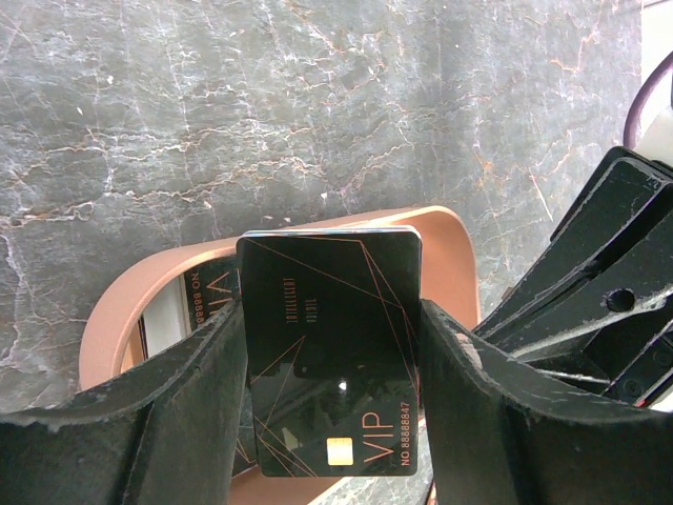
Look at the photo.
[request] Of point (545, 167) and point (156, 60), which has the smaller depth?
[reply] Point (156, 60)
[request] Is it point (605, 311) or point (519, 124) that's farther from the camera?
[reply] Point (519, 124)
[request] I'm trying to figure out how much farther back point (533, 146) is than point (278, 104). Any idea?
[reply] About 19.5cm
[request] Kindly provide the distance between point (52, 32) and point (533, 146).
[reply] About 37.0cm
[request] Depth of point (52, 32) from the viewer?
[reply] About 14.4cm
